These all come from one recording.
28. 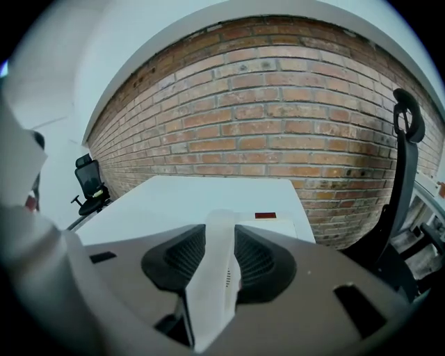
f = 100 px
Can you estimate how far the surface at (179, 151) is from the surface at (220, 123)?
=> 265 millimetres
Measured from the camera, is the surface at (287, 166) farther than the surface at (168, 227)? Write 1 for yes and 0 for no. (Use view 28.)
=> 1
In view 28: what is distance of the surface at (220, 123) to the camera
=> 400 millimetres
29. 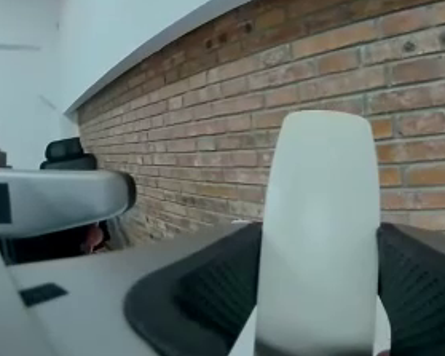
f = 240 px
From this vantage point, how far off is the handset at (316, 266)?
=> 92 millimetres
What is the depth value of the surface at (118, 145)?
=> 1666 millimetres
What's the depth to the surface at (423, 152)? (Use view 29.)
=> 386 millimetres
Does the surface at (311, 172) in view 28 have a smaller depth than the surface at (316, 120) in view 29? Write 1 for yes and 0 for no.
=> 0
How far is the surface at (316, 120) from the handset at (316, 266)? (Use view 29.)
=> 64 millimetres
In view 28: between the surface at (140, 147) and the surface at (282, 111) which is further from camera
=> the surface at (140, 147)
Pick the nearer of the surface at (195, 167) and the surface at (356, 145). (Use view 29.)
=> the surface at (356, 145)
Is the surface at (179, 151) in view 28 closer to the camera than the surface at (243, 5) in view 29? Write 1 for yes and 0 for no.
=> 1
